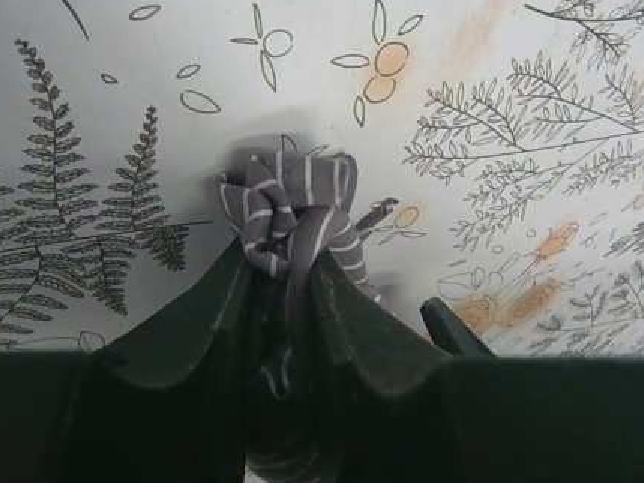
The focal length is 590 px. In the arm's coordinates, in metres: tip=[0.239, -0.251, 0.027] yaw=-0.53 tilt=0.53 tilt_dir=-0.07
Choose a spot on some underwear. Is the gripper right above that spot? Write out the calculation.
Underwear: pixel (290, 207)
Where the gripper would land: (261, 227)
Offset right in the image ≈ 0.001 m
Offset up in the image ≈ 0.016 m
Image right, in the arm's axes = (cos(yaw), sin(yaw)) = (cos(-0.53), sin(-0.53)) = (0.863, -0.506)
Image up, in the arm's axes = (-sin(yaw), cos(yaw)) = (0.506, 0.863)
Move = offset right · image right + offset up · image up = 0.001 · (0.863, -0.506) + 0.016 · (0.506, 0.863) = (0.009, 0.013) m
Target = tip + move = (0.239, -0.251) + (0.009, 0.013) = (0.248, -0.238) m
Length of the move = √(0.009² + 0.013²) = 0.016 m
Lined up (within 0.02 m)? 0.016 < 0.02, so yes
